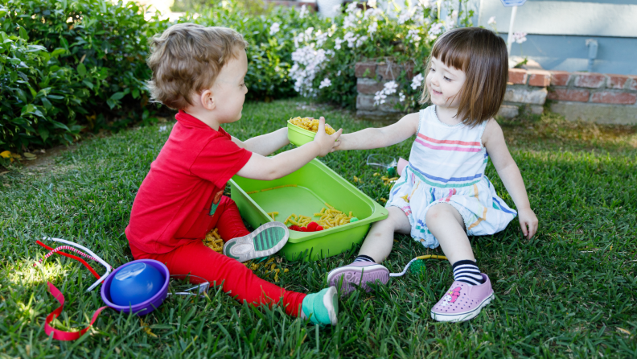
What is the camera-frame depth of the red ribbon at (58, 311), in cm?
122.6
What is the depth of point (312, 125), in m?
1.803
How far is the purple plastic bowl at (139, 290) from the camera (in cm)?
135.6
